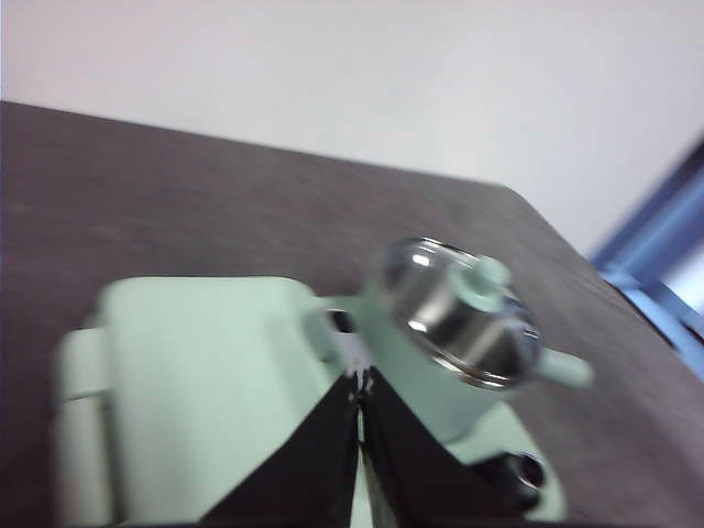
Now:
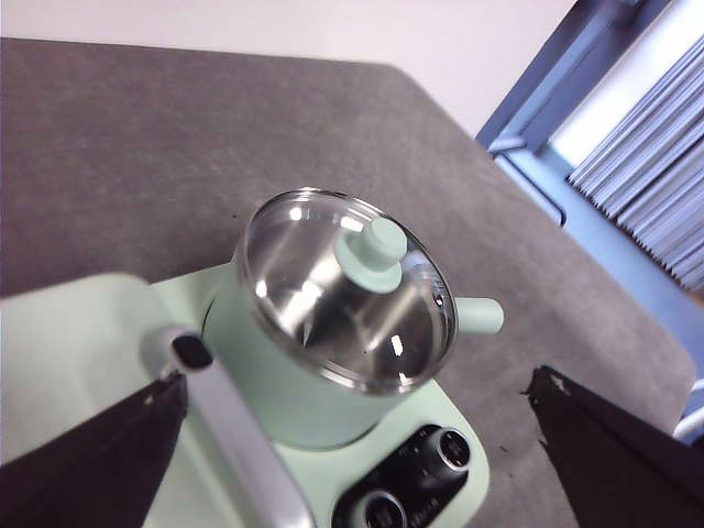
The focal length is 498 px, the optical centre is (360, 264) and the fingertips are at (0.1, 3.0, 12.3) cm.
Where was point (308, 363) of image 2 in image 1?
[424, 349]
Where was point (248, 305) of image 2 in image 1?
[381, 309]
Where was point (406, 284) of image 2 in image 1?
[503, 316]
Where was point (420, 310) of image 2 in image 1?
[512, 338]
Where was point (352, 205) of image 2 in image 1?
[463, 257]
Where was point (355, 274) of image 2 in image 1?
[465, 296]
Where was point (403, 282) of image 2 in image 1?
[500, 313]
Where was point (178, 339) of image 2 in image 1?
[334, 312]
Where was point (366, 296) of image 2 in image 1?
[471, 316]
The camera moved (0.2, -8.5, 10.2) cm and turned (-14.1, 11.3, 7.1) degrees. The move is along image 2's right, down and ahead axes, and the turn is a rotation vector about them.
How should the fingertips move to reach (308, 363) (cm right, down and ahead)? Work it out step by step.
Same point in image 1: (424, 349)
Lens distortion: small
Corrected for the turn = (424, 349) rotated by (14.1, -11.3, -7.1) degrees = (327, 223)
Disparity in y = 223 − 363 = -140 px
Pixels from centre = 223 − 264 = -41 px
Depth = (focal length × move down − pixels from centre × move ahead) ÷ disparity = (498 × (-8.5) − (-41) × 10.2) ÷ (-140) = (-4233 − (-418.2)) ÷ (-140) = -3814.8 ÷ (-140) = 27.2 cm
Right of the camera = (x − centre x) × depth ÷ focal length = (308 − 360) × 27.2 ÷ 498 = -2.8 cm
Down from the camera = (y − centre y) × depth ÷ focal length = (363 − 264) × 27.2 ÷ 498 = 5.4 cm
Offset = (right, down, depth) − fingertips = (-2.8, 5.4, 27.2) − (0.1, 3.0, 12.3) = (-2.9, 2.4, 14.9) cm
Between the fingers? no
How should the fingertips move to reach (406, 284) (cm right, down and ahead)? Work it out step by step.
Same point in image 1: (503, 316)
Lens distortion: small
Corrected for the turn = (503, 316) rotated by (14.1, -11.3, -7.1) degrees = (399, 181)
Disparity in y = 181 − 284 = -103 px
Pixels from centre = 181 − 264 = -83 px
Depth = (focal length × move down − pixels from centre × move ahead) ÷ disparity = (498 × (-8.5) − (-83) × 10.2) ÷ (-103) = (-4233 − (-846.6)) ÷ (-103) = -3386.4 ÷ (-103) = 32.9 cm
Right of the camera = (x − centre x) × depth ÷ focal length = (406 − 360) × 32.9 ÷ 498 = 3.0 cm
Down from the camera = (y − centre y) × depth ÷ focal length = (284 − 264) × 32.9 ÷ 498 = 1.3 cm
Offset = (right, down, depth) − fingertips = (3.0, 1.3, 32.9) − (0.1, 3.0, 12.3) = (2.9, -1.7, 20.6) cm
Between the fingers? no
